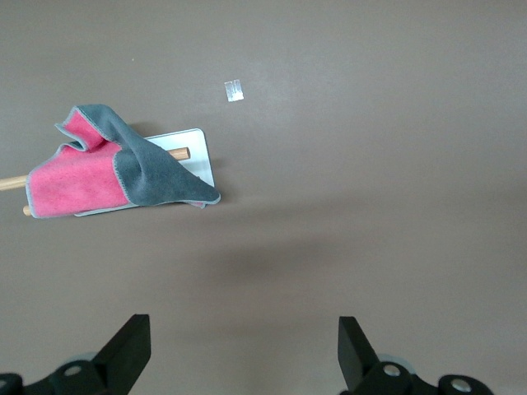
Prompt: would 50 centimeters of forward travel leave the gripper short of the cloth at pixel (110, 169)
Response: no

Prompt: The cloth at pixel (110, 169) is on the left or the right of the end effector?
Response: left

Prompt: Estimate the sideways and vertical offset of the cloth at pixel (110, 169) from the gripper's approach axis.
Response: 17.1 centimeters left, then 8.1 centimeters up

